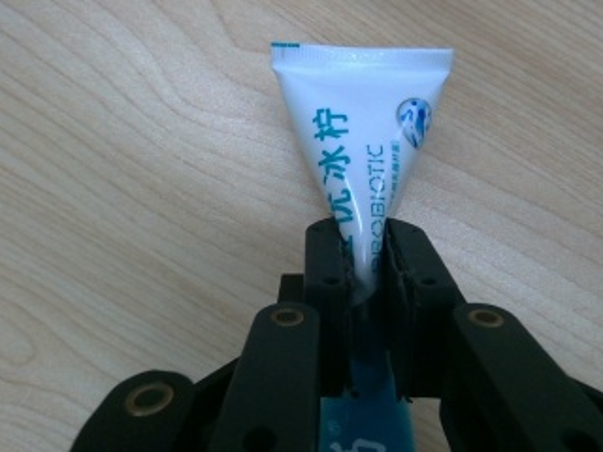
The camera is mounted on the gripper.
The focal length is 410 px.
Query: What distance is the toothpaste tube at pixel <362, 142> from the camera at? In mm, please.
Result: 84 millimeters from the camera.
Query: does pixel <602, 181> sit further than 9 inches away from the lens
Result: no
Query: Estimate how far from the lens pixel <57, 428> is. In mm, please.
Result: About 130 millimeters.
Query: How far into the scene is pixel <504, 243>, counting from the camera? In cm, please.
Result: The depth is 12.5 centimeters.
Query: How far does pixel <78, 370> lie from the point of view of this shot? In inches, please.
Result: The depth is 5.2 inches.
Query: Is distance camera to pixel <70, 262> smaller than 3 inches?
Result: no
